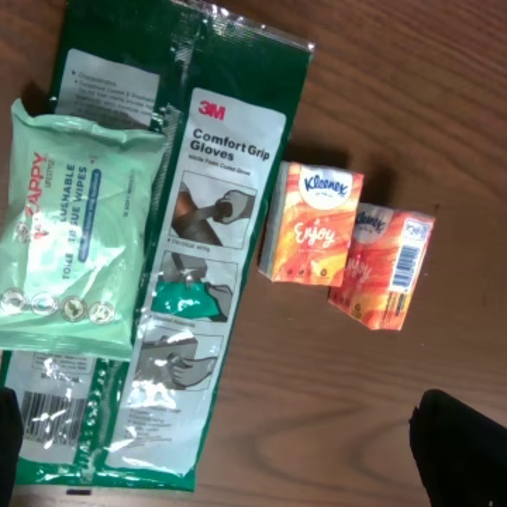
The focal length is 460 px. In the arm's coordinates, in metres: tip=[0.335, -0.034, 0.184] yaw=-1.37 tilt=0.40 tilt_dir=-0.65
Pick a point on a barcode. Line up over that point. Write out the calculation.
Barcode: at (51, 413)
Going straight down, the gripper lands at: (122, 260)
Gap right in the image ≈ -0.042 m
Gap up in the image ≈ -0.097 m
Image right, in the arm's axes = (cos(yaw), sin(yaw)) = (cos(-1.37), sin(-1.37)) = (0.199, -0.980)
Image up, in the arm's axes = (-sin(yaw), cos(yaw)) = (0.980, 0.199)
Move = gap right × image right + gap up × image up = -0.042 × (0.199, -0.980) + (-0.097) × (0.980, 0.199) = (-0.103, 0.022) m
Goal = tip + move = (0.335, -0.034) + (-0.103, 0.022) = (0.232, -0.012) m
Distance to move = √((-0.103)² + 0.022²) = 0.105 m
Lined up before moving (within 0.02 m)? 0.105 ≥ 0.02, so no
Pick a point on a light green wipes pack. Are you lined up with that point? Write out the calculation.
Light green wipes pack: at (83, 166)
Going straight down, the gripper lands at: (122, 260)
Gap right in the image ≈ -0.019 m
Gap up in the image ≈ 0.049 m
Image right, in the arm's axes = (cos(yaw), sin(yaw)) = (cos(-1.37), sin(-1.37)) = (0.199, -0.980)
Image up, in the arm's axes = (-sin(yaw), cos(yaw)) = (0.980, 0.199)
Move = gap right × image right + gap up × image up = -0.019 × (0.199, -0.980) + 0.049 × (0.980, 0.199) = (0.044, 0.028) m
Goal = tip + move = (0.335, -0.034) + (0.044, 0.028) = (0.379, -0.006) m
Distance to move = √(0.044² + 0.028²) = 0.052 m
Lined up (within 0.02 m)? 0.052 ≥ 0.02, so no
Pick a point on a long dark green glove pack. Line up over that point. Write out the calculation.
Long dark green glove pack: at (173, 69)
Going straight down, the gripper lands at: (122, 260)
Gap right in the image ≈ 0.032 m
Gap up in the image ≈ 0.102 m
Image right, in the arm's axes = (cos(yaw), sin(yaw)) = (cos(-1.37), sin(-1.37)) = (0.199, -0.980)
Image up, in the arm's axes = (-sin(yaw), cos(yaw)) = (0.980, 0.199)
Move = gap right × image right + gap up × image up = 0.032 × (0.199, -0.980) + 0.102 × (0.980, 0.199) = (0.106, -0.011) m
Goal = tip + move = (0.335, -0.034) + (0.106, -0.011) = (0.441, -0.045) m
Distance to move = √(0.106² + (-0.011)²) = 0.107 m
Lined up before moving (within 0.02 m)? 0.107 ≥ 0.02, so no
